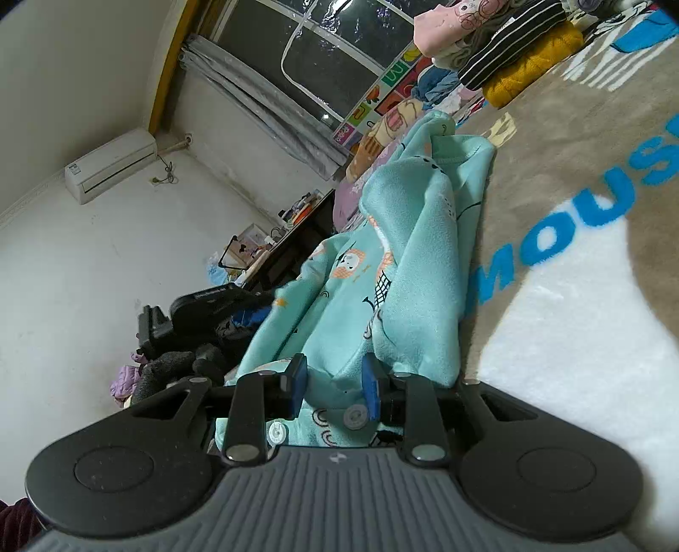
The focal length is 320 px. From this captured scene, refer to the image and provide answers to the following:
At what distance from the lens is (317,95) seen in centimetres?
173.0

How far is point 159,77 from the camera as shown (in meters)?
1.748

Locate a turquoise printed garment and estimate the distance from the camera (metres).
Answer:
[408,255], 0.130 metres

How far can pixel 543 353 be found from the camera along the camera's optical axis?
74 mm

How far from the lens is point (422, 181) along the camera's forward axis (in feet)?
0.534

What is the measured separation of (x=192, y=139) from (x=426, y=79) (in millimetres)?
2106

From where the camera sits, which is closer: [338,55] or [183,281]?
[338,55]

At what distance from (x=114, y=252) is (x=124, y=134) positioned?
105.8cm

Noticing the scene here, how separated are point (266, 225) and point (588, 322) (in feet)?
8.427

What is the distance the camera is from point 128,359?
1.518 meters

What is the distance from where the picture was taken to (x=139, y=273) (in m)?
1.782

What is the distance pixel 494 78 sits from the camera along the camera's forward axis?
31.9 cm

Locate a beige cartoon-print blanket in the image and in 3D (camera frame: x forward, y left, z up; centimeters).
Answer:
[573,178], at (10.7, -10.8, 4.9)

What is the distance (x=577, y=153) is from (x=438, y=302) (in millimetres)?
112

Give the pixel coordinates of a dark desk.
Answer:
(293,242)

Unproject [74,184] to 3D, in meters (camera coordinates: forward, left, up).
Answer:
(1.556, 1.824, 0.716)

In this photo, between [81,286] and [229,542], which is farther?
[81,286]

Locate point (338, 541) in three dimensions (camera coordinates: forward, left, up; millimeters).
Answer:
(37, -1, -39)

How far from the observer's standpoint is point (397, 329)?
4.59 inches

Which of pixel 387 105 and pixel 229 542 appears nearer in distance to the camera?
pixel 229 542
